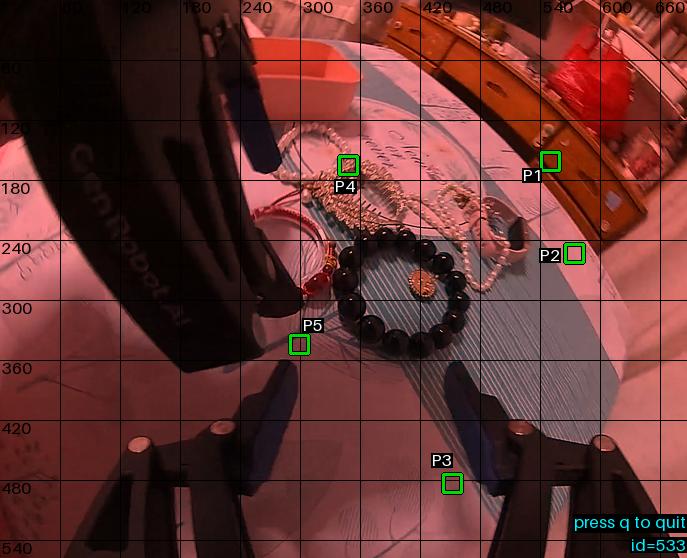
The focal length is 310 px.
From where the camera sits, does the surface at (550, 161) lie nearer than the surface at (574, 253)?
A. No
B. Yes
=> A
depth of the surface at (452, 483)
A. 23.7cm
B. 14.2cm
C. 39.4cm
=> B
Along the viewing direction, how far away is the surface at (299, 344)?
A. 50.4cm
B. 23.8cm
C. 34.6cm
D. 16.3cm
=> D
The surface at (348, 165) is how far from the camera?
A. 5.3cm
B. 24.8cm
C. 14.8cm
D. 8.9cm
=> B
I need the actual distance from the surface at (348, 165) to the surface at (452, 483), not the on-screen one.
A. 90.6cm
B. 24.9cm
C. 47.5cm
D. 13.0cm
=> B
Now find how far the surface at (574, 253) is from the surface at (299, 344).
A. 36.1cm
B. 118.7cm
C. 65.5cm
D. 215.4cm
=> A
